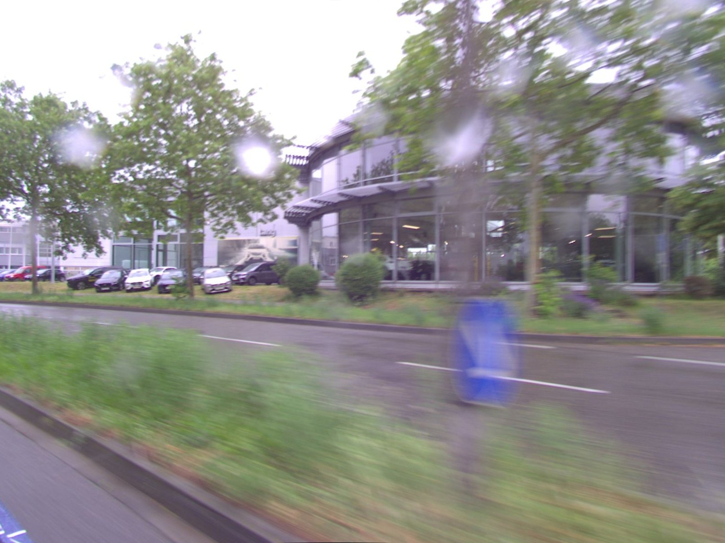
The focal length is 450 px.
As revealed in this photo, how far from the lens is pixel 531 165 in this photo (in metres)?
11.6

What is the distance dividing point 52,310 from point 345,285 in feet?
48.8

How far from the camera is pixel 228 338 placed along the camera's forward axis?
1105cm

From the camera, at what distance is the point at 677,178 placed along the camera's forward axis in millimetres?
17770

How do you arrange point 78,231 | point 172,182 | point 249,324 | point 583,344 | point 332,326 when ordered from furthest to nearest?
point 78,231
point 172,182
point 249,324
point 332,326
point 583,344

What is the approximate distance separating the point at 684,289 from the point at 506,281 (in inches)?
303

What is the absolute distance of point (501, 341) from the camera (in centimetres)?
995

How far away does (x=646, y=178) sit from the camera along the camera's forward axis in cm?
1319

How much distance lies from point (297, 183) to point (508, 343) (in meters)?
12.0

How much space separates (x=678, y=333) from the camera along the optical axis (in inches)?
399

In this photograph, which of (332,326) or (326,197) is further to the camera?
(326,197)

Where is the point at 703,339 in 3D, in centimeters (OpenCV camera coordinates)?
(690, 133, 956)

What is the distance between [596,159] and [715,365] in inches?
285

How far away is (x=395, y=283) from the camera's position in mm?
24140

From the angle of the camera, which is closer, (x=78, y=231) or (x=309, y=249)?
(x=78, y=231)

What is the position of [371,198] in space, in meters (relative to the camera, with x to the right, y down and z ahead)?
(0.47, -3.95, 25.06)

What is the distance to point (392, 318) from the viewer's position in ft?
43.4

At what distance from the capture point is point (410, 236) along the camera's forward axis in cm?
3397

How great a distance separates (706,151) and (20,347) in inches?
552

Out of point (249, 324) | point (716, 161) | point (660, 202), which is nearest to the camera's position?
point (249, 324)

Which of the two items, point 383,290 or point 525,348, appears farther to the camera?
point 383,290

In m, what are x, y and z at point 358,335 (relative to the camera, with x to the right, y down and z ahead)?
(-0.12, 1.55, 11.40)

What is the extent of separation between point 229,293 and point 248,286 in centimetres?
461
